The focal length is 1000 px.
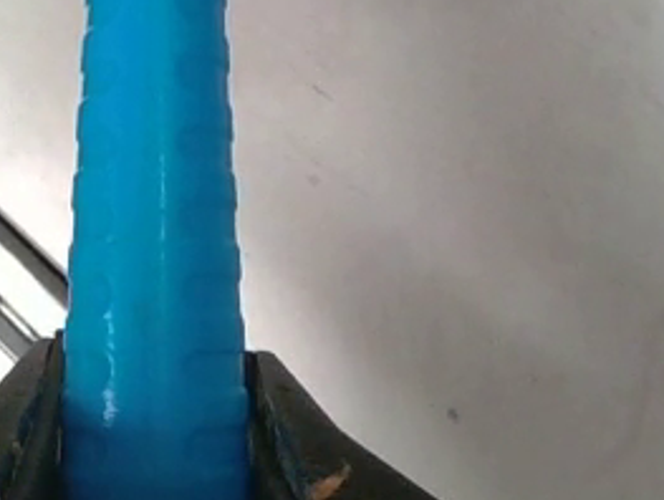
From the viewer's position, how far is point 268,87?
223 mm

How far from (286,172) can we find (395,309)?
0.038 metres

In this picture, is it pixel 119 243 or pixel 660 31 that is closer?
pixel 119 243

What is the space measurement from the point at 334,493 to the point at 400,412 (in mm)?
126

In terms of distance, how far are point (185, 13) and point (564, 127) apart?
0.349 feet

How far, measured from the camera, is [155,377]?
0.359 ft

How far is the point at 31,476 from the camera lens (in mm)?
91

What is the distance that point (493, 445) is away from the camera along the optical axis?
21.2 centimetres

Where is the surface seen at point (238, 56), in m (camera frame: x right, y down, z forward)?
(-0.021, -0.043, 0.225)

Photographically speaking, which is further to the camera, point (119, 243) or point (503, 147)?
point (503, 147)

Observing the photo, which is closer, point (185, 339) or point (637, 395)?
point (185, 339)

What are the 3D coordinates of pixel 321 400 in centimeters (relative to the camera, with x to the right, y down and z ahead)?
(-0.3, 3.3, 21.9)

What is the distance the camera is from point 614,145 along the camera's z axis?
0.688 feet

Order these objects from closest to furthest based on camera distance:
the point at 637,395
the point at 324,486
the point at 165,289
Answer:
the point at 324,486 < the point at 165,289 < the point at 637,395

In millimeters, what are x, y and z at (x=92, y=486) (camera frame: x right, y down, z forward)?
(-26, 25, 104)

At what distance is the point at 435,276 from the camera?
0.706ft

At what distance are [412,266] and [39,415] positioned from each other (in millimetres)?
119

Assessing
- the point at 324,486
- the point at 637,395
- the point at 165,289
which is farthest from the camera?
the point at 637,395

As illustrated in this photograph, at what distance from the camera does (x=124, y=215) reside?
11.6 cm

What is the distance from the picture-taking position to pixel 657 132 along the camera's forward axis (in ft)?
0.684

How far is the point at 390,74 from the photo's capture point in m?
0.218

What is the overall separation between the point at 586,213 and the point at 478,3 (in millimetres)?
49
